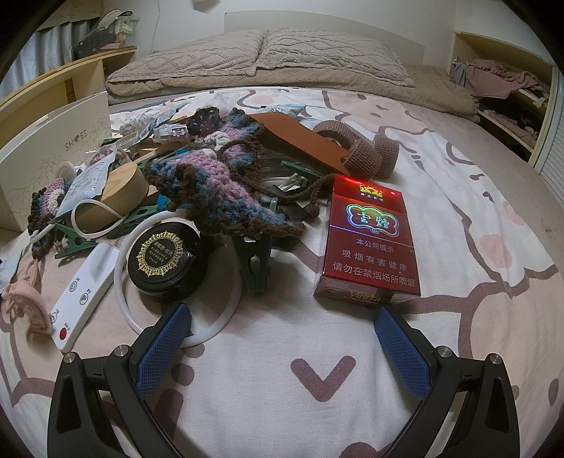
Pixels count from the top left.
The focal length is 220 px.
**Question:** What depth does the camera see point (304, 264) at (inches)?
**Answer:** 4.9 in

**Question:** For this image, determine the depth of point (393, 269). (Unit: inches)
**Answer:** 3.9 in

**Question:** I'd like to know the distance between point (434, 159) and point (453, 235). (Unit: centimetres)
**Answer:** 17.1 cm

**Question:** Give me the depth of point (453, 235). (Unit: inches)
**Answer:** 5.5 in

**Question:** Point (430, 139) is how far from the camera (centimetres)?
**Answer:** 29.1 cm

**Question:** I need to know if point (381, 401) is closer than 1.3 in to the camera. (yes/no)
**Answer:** No

